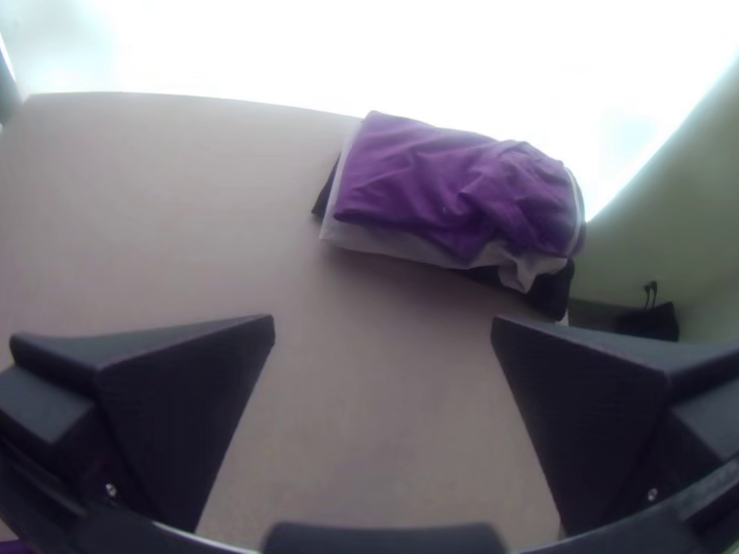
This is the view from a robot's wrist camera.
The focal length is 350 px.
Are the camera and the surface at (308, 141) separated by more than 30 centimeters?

yes

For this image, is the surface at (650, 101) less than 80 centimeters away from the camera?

yes

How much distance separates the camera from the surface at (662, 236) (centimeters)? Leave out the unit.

80.6

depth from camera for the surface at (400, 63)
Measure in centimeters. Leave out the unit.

53.2

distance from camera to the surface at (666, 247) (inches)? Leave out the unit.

33.2

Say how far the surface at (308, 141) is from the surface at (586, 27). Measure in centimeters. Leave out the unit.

49.6

